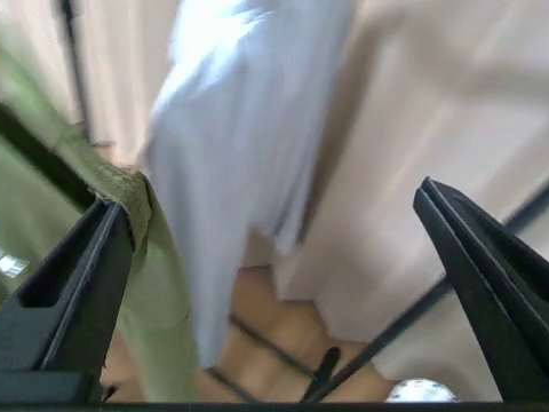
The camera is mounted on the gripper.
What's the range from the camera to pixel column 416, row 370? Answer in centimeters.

102.7 cm.

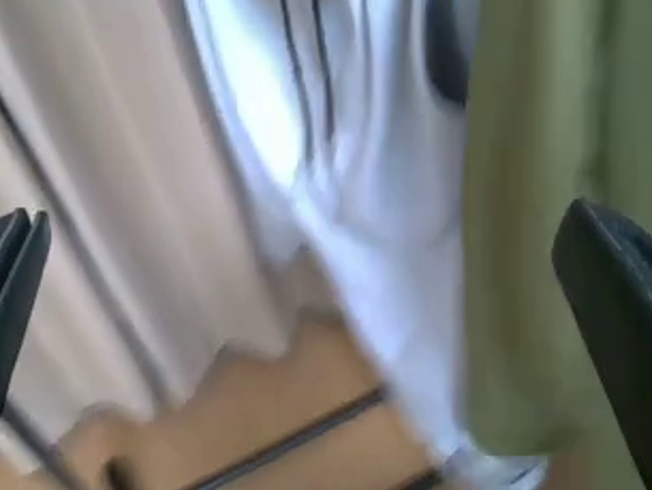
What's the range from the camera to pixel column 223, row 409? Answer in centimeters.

121.6 cm.

